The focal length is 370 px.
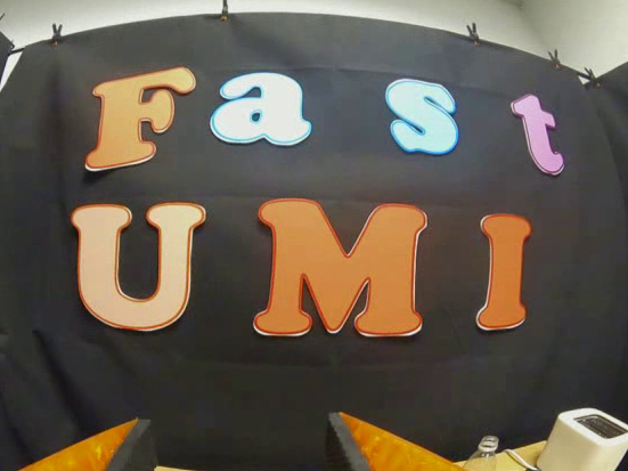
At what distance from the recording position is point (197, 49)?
2.631ft

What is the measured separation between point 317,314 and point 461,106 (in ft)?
2.092

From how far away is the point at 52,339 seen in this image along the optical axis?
60.0cm

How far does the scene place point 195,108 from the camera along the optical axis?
0.740 m

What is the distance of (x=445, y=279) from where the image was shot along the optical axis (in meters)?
0.702

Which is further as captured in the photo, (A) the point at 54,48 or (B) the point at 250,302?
(A) the point at 54,48

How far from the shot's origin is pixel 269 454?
624 mm

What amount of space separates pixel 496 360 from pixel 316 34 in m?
0.995

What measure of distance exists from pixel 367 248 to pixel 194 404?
0.478m

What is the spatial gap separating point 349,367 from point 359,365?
21 millimetres

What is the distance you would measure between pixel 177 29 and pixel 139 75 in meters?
0.223

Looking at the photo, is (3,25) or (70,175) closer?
(70,175)

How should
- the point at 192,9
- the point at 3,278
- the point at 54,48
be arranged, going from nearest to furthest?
the point at 3,278 → the point at 54,48 → the point at 192,9

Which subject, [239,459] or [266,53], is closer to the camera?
[239,459]

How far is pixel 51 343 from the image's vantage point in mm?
597

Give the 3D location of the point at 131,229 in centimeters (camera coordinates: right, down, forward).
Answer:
(-35.8, -1.7, 65.5)

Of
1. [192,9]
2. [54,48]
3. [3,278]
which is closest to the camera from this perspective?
[3,278]

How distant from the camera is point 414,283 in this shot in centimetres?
69.0

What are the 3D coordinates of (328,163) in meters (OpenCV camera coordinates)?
(0.033, -0.162, 0.715)

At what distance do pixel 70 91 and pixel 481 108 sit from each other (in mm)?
1055

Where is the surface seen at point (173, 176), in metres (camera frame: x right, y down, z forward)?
(-0.279, -0.141, 0.690)

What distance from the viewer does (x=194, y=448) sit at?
0.602m

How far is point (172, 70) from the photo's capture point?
0.777 meters
